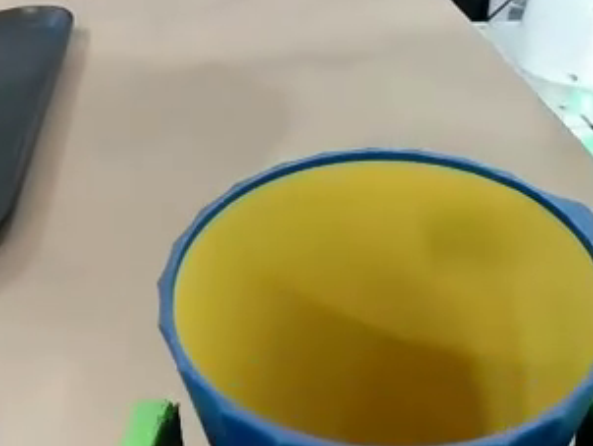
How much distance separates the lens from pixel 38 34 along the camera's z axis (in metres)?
0.532

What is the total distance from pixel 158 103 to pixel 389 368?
30.3cm

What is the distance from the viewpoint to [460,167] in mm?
141

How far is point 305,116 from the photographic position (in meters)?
0.405

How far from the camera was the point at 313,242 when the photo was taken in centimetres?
15.2

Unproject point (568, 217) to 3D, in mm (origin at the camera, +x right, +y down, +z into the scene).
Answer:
(51, -1, 126)

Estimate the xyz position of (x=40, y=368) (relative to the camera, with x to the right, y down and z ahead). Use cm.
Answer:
(-10.0, 5.6, 26.1)

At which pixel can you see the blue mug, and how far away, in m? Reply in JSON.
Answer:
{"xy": [401, 401], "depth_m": 0.168}

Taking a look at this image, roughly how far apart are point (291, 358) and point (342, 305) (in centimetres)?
1.7

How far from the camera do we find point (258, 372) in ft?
0.487

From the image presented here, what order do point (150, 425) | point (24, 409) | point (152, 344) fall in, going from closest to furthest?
point (150, 425)
point (24, 409)
point (152, 344)

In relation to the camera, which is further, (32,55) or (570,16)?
(570,16)

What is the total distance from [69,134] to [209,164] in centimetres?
9.6

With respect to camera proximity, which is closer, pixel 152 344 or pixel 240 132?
pixel 152 344

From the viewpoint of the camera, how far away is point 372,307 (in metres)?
0.159

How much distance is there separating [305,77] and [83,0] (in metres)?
0.265

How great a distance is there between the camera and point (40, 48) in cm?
50.5

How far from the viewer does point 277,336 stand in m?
0.153
